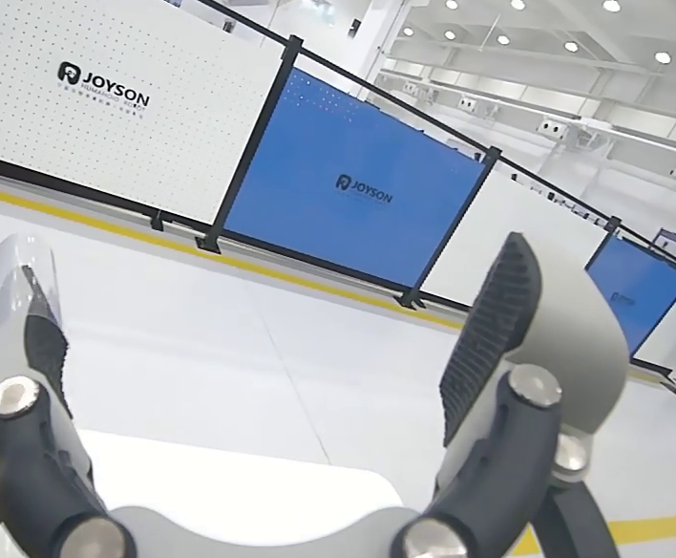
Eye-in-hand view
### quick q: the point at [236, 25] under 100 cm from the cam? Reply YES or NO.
NO

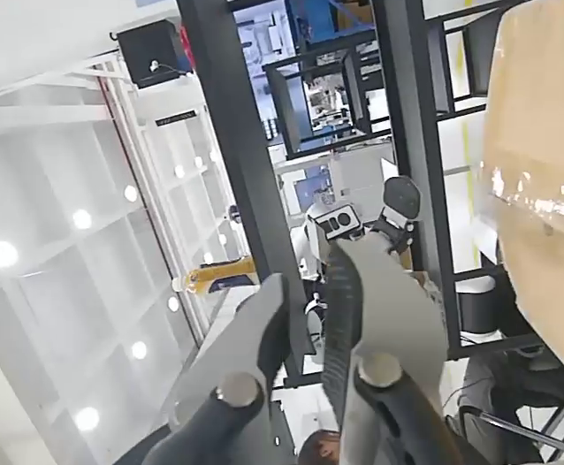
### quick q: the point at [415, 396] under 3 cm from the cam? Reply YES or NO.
NO

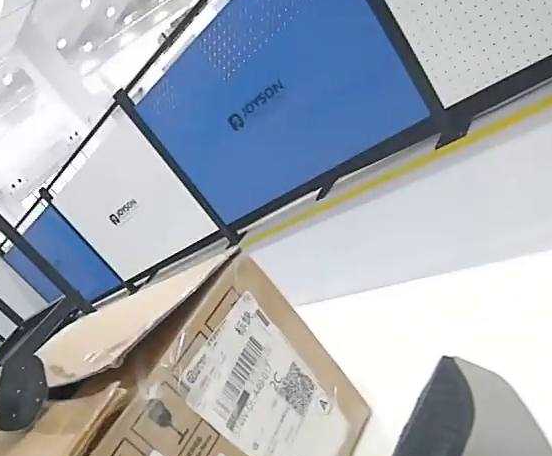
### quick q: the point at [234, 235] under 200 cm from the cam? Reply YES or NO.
NO

